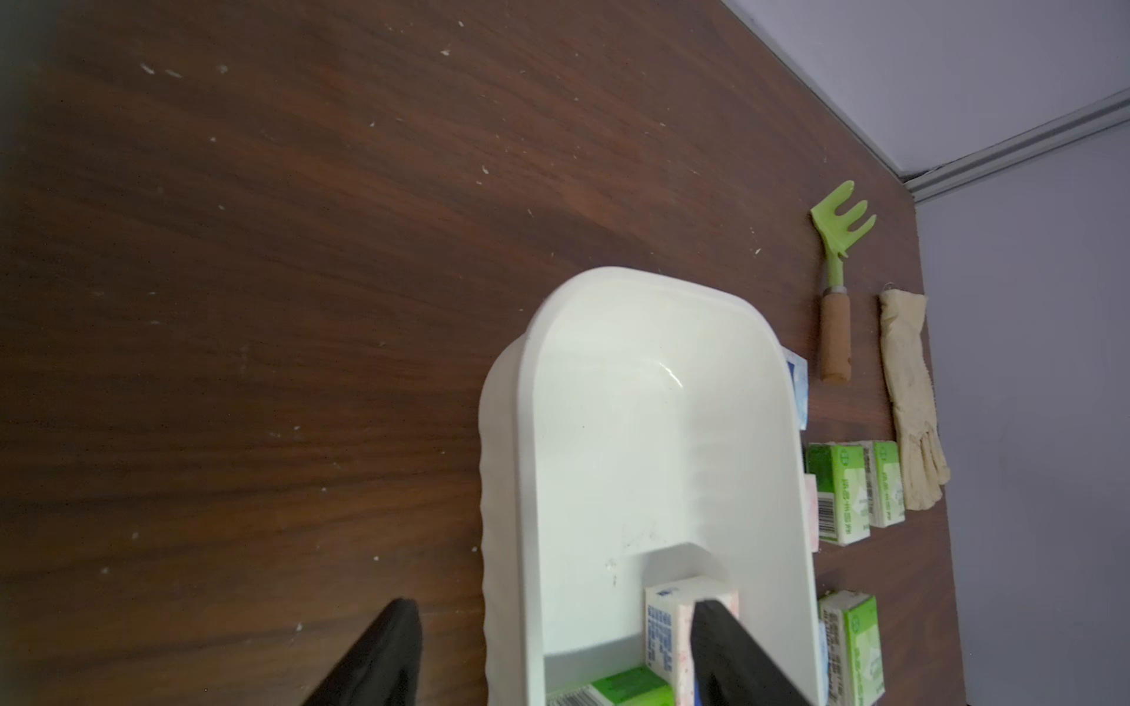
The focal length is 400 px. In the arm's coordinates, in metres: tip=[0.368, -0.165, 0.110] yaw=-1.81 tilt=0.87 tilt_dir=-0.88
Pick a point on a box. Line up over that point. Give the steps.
Box: pixel (833, 462)
Going straight down, the gripper lands at: (507, 573)
Error right in the picture ≈ 0.305 m
Error up in the picture ≈ 0.029 m
Picture right, in the arm's axes = (cos(yaw), sin(yaw)) = (cos(-1.81), sin(-1.81)) = (-0.237, -0.972)
Picture up, in the arm's axes = (-sin(yaw), cos(yaw)) = (0.972, -0.237)
Move = error right × picture right + error up × picture up = 0.305 × (-0.237, -0.972) + 0.029 × (0.972, -0.237) = (-0.044, -0.303) m
Target = tip + move = (0.368, -0.165) + (-0.044, -0.303) = (0.324, -0.468) m
Distance to move = √((-0.044)² + (-0.303)²) = 0.306 m
Lined up to begin with (within 0.02 m)? 0.306 ≥ 0.02, so no
